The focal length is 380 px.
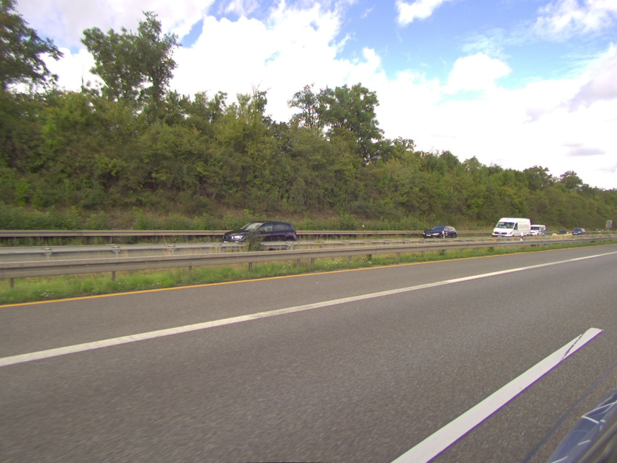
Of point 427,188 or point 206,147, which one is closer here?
point 206,147

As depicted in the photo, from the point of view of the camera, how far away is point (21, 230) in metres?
18.0

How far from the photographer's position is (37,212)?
18809 millimetres

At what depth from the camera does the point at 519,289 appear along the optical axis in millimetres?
9416

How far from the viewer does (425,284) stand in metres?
10.1

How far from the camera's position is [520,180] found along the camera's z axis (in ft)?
263

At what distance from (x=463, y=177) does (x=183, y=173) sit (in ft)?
157

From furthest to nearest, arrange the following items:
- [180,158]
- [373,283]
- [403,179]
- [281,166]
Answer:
[403,179] > [281,166] > [180,158] > [373,283]

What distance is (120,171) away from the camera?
2409 centimetres

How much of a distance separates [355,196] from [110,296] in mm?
34806

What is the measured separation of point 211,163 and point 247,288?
22.4 metres

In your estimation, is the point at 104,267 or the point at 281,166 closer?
the point at 104,267

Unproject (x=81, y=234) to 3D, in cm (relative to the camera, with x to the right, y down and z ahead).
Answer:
(-1219, 13, 1984)

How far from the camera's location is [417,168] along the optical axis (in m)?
52.4

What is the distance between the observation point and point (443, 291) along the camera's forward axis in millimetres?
9029

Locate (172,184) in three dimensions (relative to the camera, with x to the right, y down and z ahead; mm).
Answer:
(-10302, -3443, 28343)

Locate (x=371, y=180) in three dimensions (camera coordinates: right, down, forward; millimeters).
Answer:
(7222, -5698, 44669)

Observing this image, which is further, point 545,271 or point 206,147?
point 206,147

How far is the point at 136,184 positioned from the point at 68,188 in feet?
12.7

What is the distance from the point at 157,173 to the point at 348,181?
839 inches

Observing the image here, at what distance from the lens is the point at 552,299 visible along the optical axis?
8.27m

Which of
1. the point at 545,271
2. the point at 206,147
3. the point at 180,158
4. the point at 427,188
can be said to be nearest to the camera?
the point at 545,271

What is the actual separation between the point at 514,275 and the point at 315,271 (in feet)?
20.2
